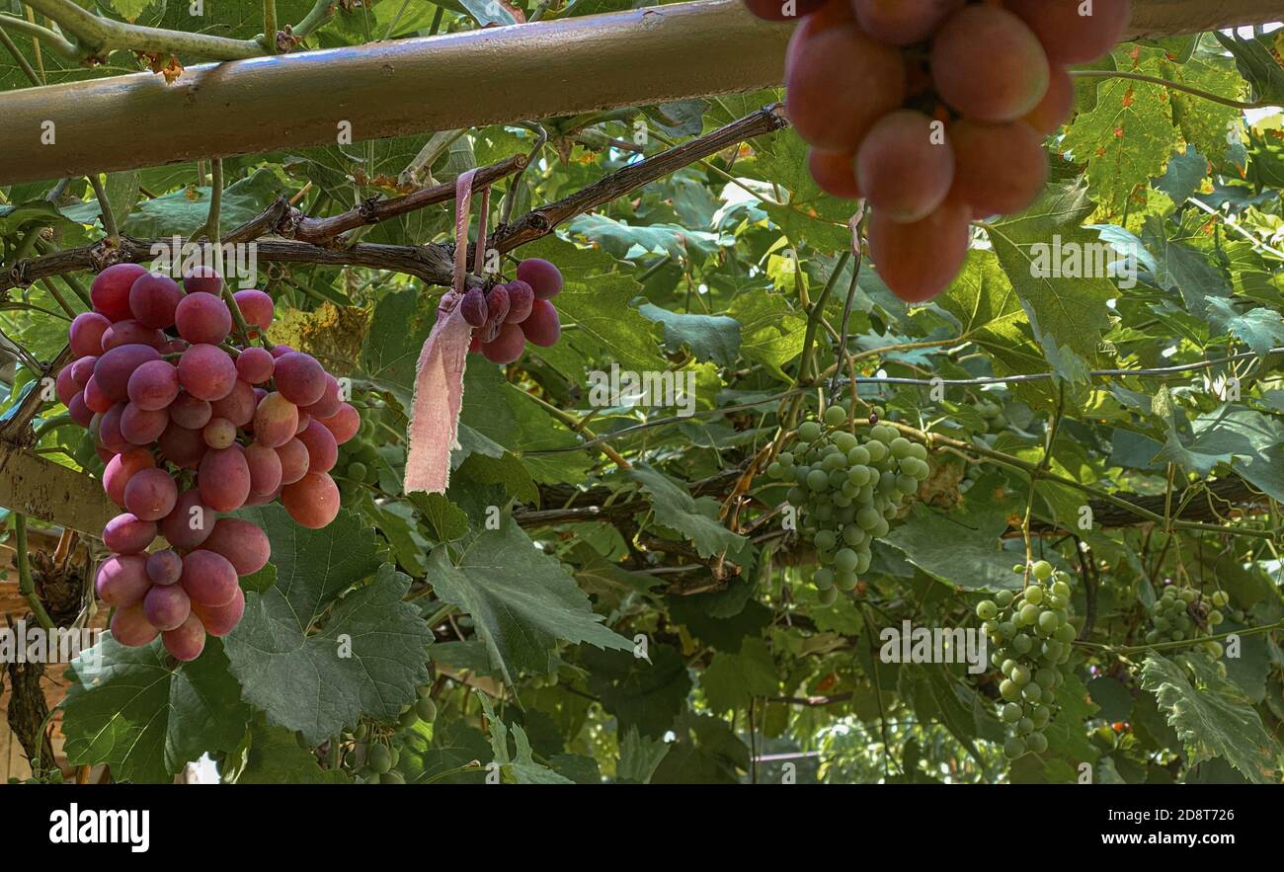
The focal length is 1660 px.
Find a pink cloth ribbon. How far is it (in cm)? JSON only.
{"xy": [444, 362], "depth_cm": 75.4}
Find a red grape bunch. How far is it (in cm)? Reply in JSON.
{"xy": [196, 444], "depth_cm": 78.1}
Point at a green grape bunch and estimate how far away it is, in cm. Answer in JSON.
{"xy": [846, 494], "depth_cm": 120.0}
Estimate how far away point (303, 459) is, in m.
0.795
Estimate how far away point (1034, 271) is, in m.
0.916
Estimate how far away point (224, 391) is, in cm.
77.4
